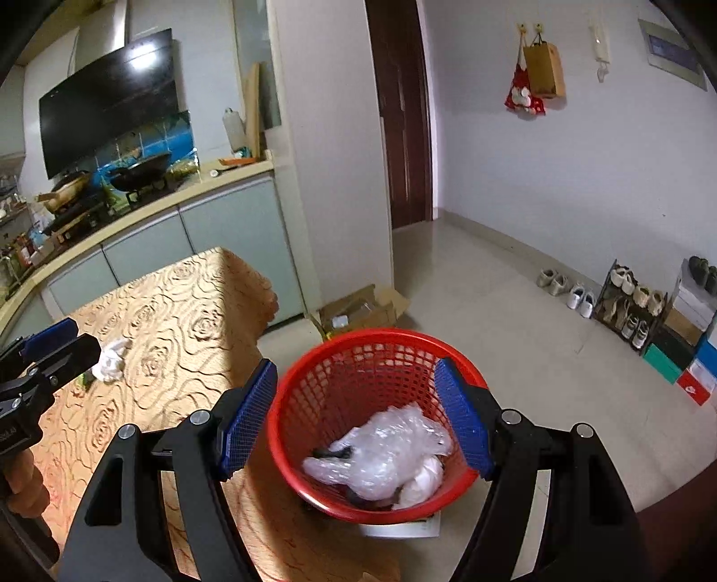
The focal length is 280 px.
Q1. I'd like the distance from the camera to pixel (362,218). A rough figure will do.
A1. About 91 cm.

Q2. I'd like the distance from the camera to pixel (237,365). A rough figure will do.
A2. About 30 cm.

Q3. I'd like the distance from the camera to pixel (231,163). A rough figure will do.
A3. About 91 cm.

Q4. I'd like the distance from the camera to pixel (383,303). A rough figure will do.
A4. About 105 cm.

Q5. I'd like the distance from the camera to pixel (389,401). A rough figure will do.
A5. About 35 cm.

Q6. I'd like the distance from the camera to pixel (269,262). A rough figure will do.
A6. About 111 cm.

